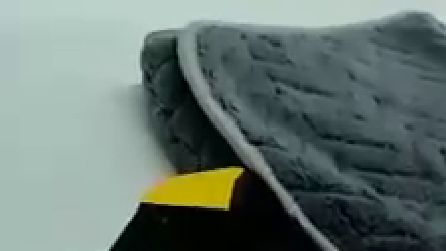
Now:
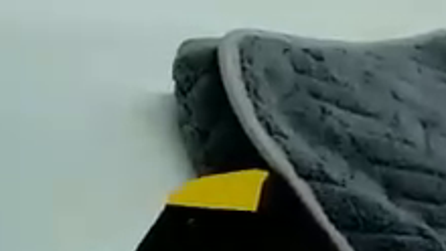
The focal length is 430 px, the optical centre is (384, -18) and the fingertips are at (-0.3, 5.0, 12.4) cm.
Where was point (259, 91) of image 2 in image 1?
[215, 73]
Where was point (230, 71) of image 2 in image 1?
[188, 58]
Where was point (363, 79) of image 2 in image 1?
[320, 62]
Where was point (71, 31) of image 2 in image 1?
[47, 32]
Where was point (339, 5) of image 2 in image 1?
out of view
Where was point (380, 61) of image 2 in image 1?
[338, 45]
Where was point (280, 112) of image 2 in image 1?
[236, 93]
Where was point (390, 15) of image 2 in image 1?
[357, 2]
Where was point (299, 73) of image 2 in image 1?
[256, 58]
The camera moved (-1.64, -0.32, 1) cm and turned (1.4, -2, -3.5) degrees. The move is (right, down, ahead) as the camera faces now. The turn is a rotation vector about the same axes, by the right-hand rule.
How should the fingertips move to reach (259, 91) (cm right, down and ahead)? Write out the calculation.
Same point in image 1: (215, 73)
Lens distortion: too large to triangulate
Depth by eye ≈ 13.7 cm
Right of the camera ≈ -4.2 cm
Down from the camera ≈ 3.7 cm
Offset = (right, down, depth) - fingertips = (-4.2, 3.7, 13.7) - (-0.3, 5.0, 12.4) = (-3.9, -1.3, 1.3) cm
Between the fingers? maybe
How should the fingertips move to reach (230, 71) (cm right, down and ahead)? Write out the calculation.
Same point in image 1: (188, 58)
Lens distortion: too large to triangulate
Depth by eye ≈ 13.1 cm
Right of the camera ≈ -5.0 cm
Down from the camera ≈ 2.9 cm
Offset = (right, down, depth) - fingertips = (-5.0, 2.9, 13.1) - (-0.3, 5.0, 12.4) = (-4.7, -2.1, 0.7) cm
Between the fingers? no
